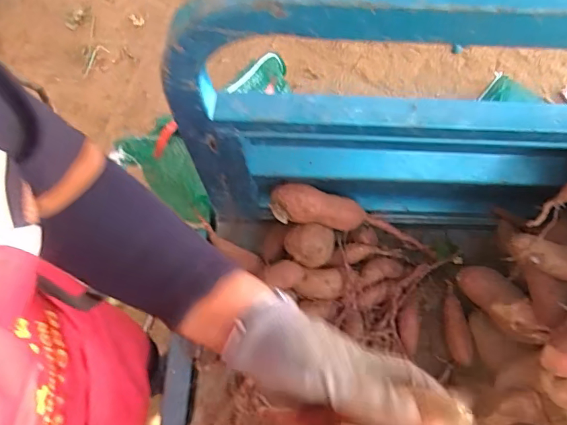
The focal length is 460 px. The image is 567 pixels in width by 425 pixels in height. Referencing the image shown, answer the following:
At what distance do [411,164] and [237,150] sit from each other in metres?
0.23

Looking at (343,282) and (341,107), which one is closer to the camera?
(341,107)

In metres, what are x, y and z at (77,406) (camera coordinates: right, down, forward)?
(-0.176, 0.167, 0.408)

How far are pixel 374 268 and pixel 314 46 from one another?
1.43 m

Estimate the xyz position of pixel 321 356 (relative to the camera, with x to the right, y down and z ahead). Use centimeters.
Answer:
(2.7, 9.6, 30.4)

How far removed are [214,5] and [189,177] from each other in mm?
370

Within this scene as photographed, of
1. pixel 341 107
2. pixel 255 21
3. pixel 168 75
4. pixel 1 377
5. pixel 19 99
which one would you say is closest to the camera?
pixel 1 377

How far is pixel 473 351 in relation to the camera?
667mm

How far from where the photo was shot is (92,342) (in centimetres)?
47.4

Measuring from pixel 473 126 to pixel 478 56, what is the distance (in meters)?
1.46

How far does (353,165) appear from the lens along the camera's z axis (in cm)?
60.1

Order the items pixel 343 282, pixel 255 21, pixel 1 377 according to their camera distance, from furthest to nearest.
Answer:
pixel 343 282, pixel 255 21, pixel 1 377

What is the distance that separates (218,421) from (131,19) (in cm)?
196.1

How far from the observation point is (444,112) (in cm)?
48.7

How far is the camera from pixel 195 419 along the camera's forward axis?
2.156 feet

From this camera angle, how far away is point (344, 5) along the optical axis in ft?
1.14

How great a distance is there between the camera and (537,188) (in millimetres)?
606

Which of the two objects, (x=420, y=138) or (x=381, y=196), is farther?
(x=381, y=196)

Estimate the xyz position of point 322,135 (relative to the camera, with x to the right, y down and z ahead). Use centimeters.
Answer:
(4.7, -9.0, 52.8)

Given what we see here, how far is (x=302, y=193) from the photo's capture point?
0.64 m

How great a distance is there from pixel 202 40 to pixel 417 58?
5.357ft

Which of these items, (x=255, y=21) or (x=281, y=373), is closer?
(x=281, y=373)

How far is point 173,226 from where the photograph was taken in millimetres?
357
